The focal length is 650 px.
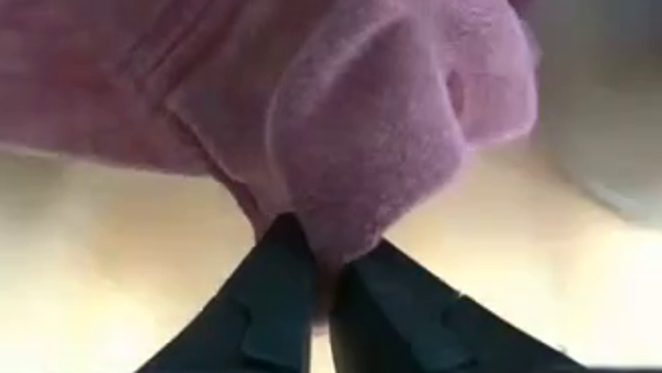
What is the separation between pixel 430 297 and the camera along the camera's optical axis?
7.6 cm

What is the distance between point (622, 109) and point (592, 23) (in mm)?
29

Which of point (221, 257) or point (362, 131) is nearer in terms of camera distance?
point (362, 131)

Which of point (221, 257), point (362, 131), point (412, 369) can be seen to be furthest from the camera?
point (221, 257)

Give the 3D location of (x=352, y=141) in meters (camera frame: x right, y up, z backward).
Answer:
(0.003, 0.007, -0.100)

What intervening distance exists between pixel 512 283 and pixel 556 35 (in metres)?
0.086

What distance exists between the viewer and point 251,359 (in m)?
0.062

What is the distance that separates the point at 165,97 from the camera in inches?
4.85

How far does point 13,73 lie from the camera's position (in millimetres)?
138

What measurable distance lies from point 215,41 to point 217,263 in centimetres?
6.0

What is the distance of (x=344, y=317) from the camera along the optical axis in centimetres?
8.9

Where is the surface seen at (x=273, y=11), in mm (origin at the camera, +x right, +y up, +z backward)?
(-10, 30, -108)

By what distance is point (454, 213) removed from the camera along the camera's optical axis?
185mm

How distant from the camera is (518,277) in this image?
7.20 inches

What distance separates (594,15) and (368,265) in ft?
0.526

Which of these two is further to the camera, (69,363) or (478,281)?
(478,281)

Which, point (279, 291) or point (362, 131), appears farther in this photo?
point (362, 131)

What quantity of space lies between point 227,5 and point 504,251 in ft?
0.360

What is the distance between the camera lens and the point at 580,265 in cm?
19.2

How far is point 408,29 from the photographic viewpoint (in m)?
0.103

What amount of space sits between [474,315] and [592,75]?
0.536ft

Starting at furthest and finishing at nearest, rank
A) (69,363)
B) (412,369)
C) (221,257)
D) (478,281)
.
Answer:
(478,281) → (221,257) → (69,363) → (412,369)

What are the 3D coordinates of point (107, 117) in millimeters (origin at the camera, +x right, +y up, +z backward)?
(-50, 15, -139)
